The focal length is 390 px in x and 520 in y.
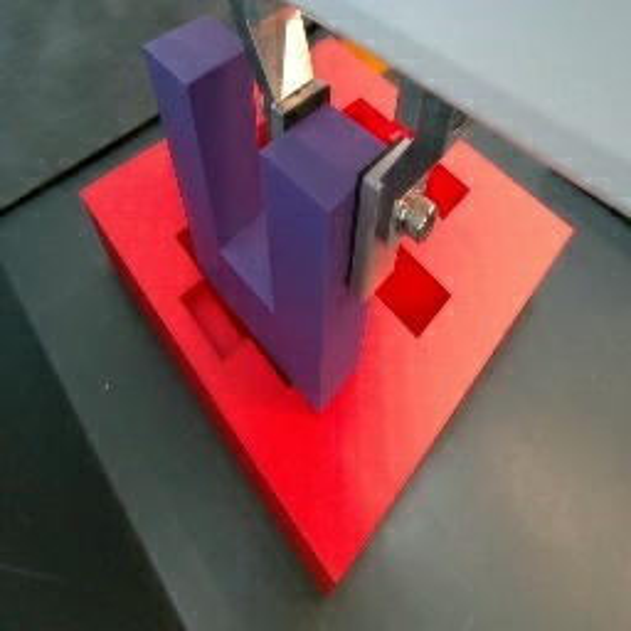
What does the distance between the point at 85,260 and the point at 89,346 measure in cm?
6.0

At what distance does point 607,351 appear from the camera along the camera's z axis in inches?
10.93

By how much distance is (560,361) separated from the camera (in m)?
0.272

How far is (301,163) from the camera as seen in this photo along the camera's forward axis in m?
0.119

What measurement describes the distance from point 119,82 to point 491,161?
34.4 cm

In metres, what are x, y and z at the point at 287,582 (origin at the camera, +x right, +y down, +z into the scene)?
(-0.011, 0.105, 0.204)

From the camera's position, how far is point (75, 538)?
170 mm

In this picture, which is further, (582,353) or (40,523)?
(582,353)

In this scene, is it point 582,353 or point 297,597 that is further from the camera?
point 582,353

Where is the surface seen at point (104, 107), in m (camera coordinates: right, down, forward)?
(-0.177, -0.138, 0.334)

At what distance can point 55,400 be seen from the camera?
0.228m

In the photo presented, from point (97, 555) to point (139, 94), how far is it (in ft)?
0.972

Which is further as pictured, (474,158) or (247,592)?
(474,158)

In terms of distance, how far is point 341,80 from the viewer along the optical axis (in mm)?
312

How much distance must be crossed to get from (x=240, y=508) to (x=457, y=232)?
18.4 centimetres

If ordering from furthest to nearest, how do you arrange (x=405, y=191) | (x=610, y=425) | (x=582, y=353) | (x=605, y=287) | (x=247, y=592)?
(x=605, y=287) → (x=582, y=353) → (x=610, y=425) → (x=247, y=592) → (x=405, y=191)

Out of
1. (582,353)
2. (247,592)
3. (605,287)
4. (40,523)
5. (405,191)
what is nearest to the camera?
(405,191)

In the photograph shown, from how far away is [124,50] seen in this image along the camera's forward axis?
338 millimetres

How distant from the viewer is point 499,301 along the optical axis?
0.224 meters

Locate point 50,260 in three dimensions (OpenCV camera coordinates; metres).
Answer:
(-0.194, -0.033, 0.288)

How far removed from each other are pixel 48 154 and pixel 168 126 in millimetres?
214

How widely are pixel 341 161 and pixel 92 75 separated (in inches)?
12.11

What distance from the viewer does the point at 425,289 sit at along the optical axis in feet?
0.791
